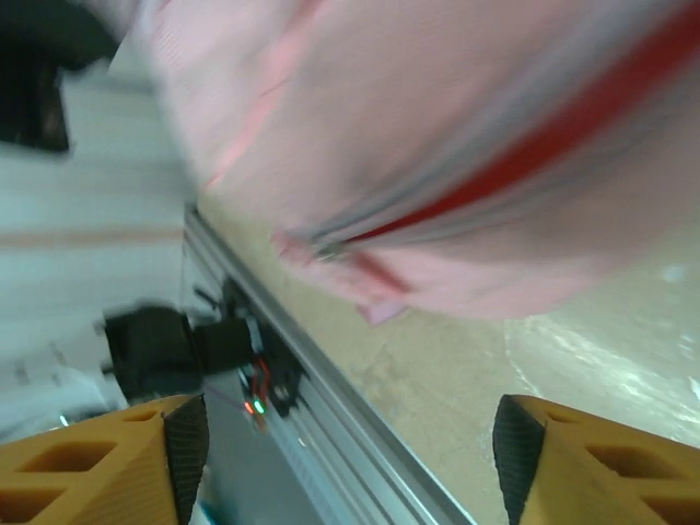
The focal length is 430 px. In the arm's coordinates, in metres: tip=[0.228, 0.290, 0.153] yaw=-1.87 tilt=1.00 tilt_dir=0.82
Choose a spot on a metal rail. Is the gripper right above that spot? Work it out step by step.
Metal rail: at (361, 427)
Where the gripper would land: (628, 331)
Gap right in the image ≈ -0.192 m
Gap up in the image ≈ -0.116 m
Image right, in the arm's axes = (cos(yaw), sin(yaw)) = (cos(-1.87), sin(-1.87)) = (-0.295, -0.956)
Image up, in the arm's axes = (-sin(yaw), cos(yaw)) = (0.956, -0.295)
Move = gap right × image right + gap up × image up = -0.192 × (-0.295, -0.956) + (-0.116) × (0.956, -0.295) = (-0.054, 0.218) m
New position = tip + move = (0.228, 0.290) + (-0.054, 0.218) = (0.174, 0.508) m
Distance to move = √((-0.054)² + 0.218²) = 0.225 m
Lined up (within 0.02 m)? 0.225 ≥ 0.02, so no
